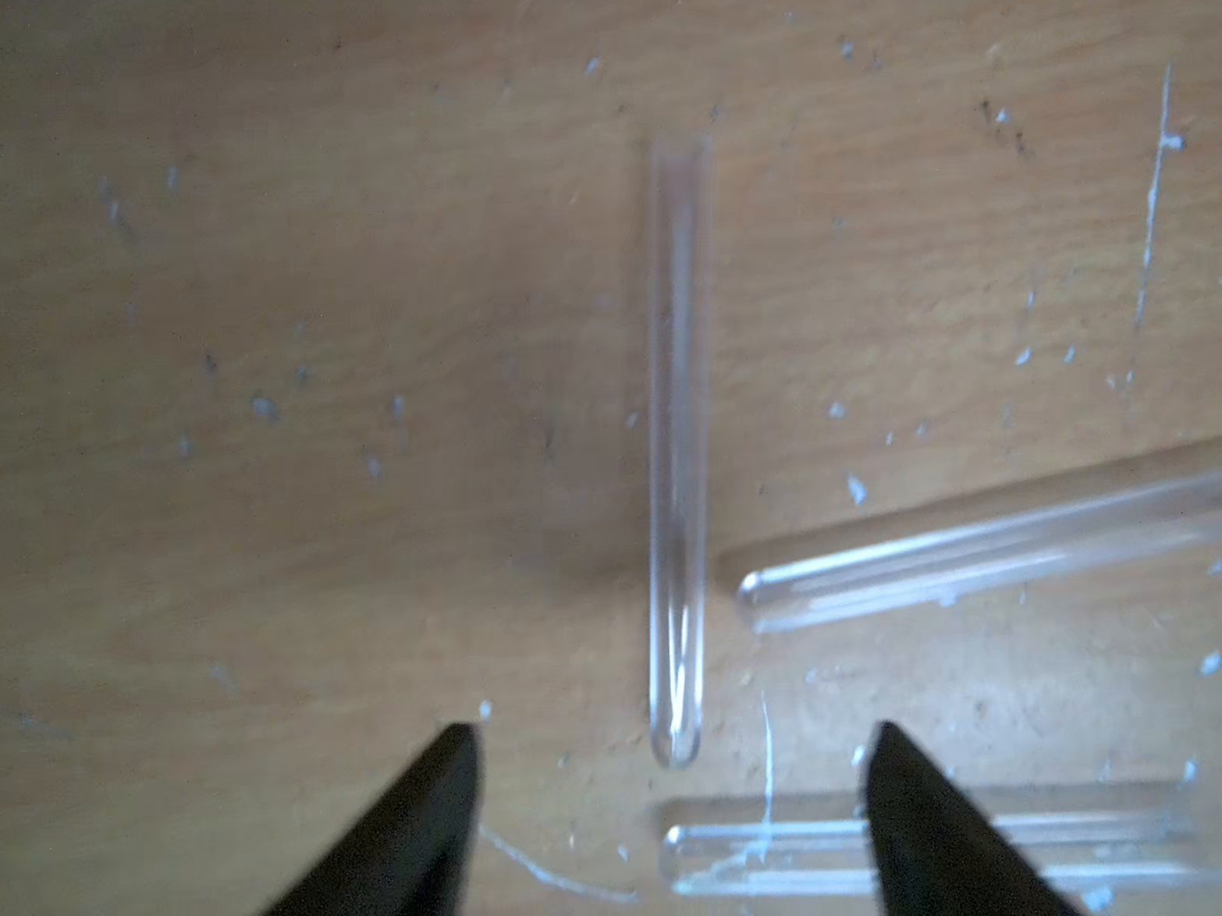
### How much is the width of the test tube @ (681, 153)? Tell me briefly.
Looks like 0.015 m.

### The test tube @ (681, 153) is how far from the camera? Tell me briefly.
About 0.136 m from the camera.

